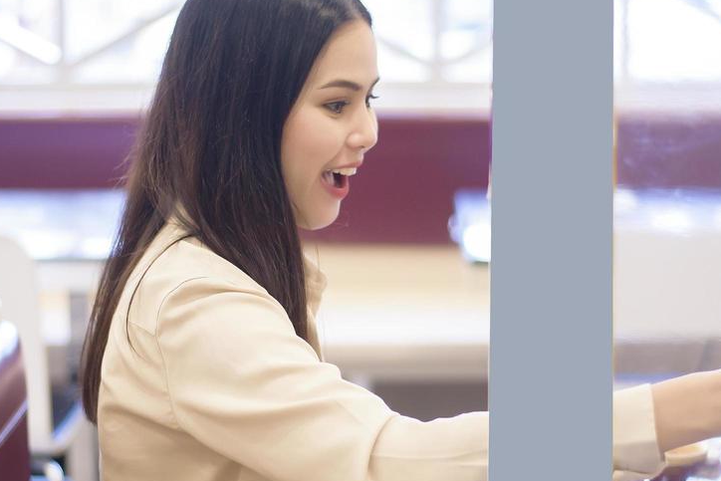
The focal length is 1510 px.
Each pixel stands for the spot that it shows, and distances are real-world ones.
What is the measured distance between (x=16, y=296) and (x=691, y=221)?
176 cm

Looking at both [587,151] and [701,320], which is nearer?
[587,151]

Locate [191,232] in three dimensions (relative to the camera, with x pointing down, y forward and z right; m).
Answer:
(-0.01, 1.45, -0.16)

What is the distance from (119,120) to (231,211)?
2601 mm

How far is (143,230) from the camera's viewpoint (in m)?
1.53

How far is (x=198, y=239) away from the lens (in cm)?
144

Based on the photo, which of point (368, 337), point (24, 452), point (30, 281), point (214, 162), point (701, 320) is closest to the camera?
point (701, 320)

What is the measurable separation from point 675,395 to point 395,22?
3.23 meters

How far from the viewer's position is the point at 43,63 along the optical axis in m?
4.16

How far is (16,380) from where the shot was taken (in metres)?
2.05

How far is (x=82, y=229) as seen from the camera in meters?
3.59

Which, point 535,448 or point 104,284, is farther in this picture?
point 104,284

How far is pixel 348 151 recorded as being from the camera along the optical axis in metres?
1.50

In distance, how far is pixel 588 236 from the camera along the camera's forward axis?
36.2 inches

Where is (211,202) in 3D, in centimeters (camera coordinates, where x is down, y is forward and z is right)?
(-4, 146, -14)

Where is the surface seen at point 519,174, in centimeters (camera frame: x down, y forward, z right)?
(-4, 92, 10)

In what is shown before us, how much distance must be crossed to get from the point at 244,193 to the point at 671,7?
1.49 feet

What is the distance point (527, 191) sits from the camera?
0.92 m

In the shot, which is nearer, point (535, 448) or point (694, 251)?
point (535, 448)

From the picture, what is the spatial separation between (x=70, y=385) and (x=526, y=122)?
8.68 ft

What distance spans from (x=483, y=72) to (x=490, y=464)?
3384 millimetres

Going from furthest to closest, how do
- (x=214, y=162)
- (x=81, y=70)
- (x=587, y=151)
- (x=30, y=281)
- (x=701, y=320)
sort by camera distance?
(x=81, y=70)
(x=30, y=281)
(x=214, y=162)
(x=701, y=320)
(x=587, y=151)

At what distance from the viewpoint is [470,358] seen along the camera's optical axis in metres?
3.52
